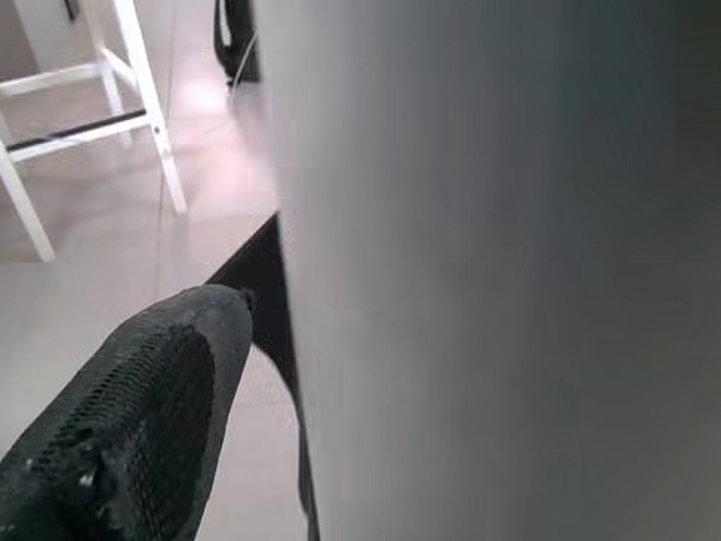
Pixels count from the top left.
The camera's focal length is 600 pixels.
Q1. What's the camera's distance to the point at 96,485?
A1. Depth: 6.2 cm.

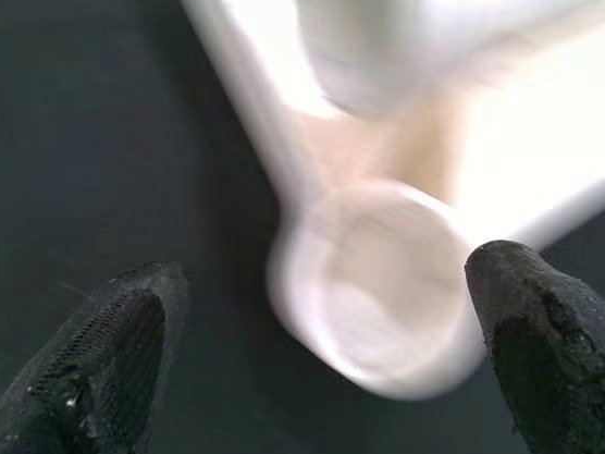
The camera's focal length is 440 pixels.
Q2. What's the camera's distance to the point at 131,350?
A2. Depth: 7.1 cm.

